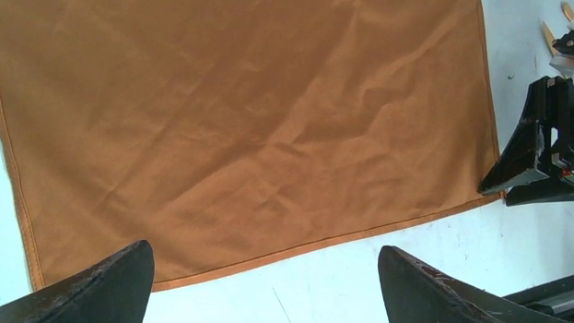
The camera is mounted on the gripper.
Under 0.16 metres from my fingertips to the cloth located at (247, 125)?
no

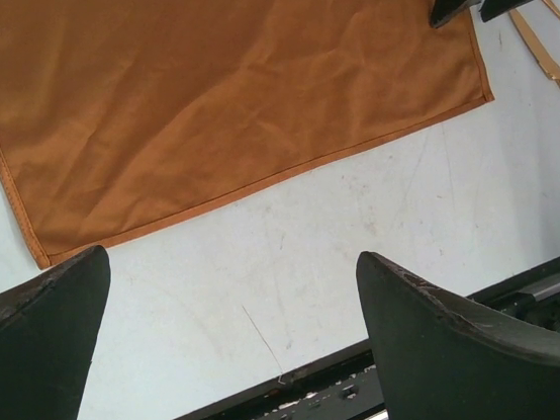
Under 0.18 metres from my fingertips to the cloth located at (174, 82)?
no

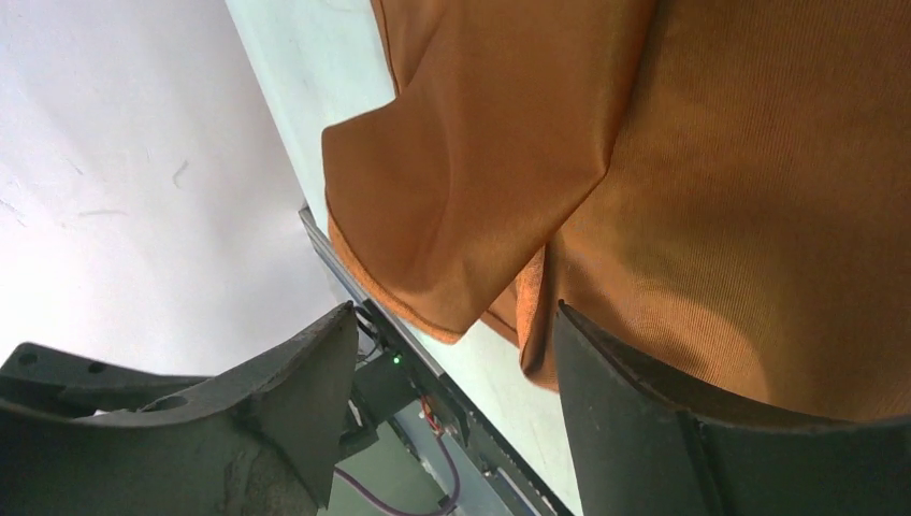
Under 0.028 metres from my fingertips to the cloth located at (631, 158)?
no

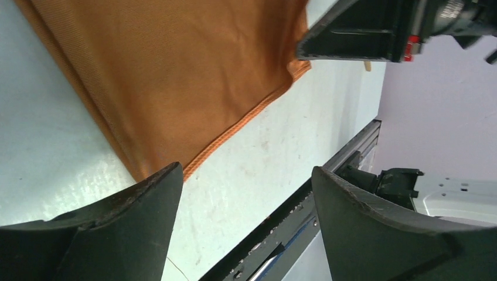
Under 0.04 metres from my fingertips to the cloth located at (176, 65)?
no

